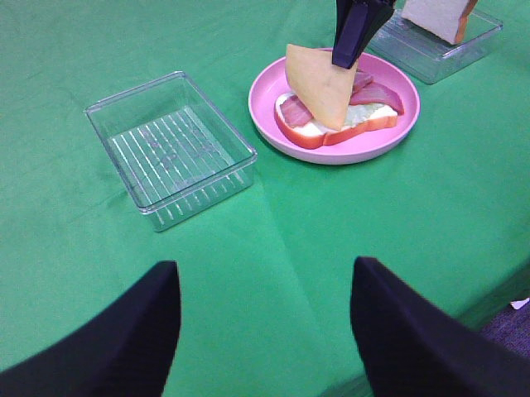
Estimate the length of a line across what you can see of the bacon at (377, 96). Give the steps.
Real size ~ 5.8 cm
Edge pixels: (357, 92), (401, 101)
Size in the image = sqrt((401 - 357)**2 + (101 - 92)**2) = 45 px
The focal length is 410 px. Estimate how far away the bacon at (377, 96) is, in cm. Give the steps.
Distance from the camera = focal length * real size / size in the image = 410 * 5.8 / 45 = 52.8 cm
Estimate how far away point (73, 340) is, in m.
0.08
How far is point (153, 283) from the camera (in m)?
0.10
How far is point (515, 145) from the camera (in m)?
0.49
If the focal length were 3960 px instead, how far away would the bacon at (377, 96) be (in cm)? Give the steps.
Distance from the camera = focal length * real size / size in the image = 3960 * 5.8 / 45 = 510.4 cm
